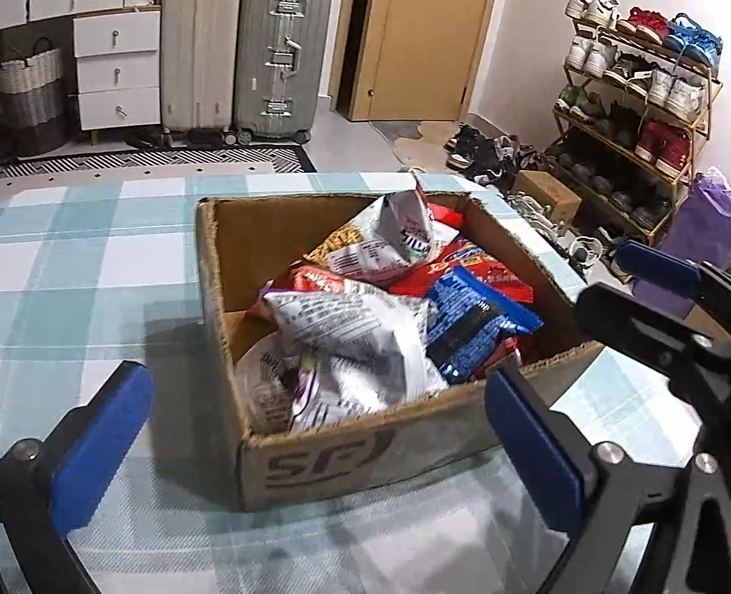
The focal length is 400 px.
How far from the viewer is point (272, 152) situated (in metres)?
1.523

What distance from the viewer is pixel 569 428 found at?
0.262 ft

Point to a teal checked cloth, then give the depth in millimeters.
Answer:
(45, 285), 276 millimeters

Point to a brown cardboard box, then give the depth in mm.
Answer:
(324,461), 162 mm

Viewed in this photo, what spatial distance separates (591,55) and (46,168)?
2.261 metres

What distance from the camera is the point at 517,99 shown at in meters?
2.090

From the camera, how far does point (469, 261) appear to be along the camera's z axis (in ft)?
0.835

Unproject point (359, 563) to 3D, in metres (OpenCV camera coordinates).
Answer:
(0.002, 0.157, 0.196)

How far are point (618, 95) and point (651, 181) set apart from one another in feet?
1.317

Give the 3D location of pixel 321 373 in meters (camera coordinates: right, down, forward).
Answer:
(-0.019, 0.033, 0.171)

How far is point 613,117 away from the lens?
1336mm

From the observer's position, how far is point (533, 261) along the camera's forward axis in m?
0.250

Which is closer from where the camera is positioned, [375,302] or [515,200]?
[375,302]

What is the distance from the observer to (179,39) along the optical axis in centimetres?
115.6

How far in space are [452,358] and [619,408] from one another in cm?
24.4

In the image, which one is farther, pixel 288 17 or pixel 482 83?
pixel 482 83

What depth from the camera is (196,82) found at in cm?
130.0

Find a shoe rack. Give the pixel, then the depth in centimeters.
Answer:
(636, 104), 127.1 centimeters

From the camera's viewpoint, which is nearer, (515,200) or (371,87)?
(515,200)

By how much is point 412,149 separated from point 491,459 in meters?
1.793
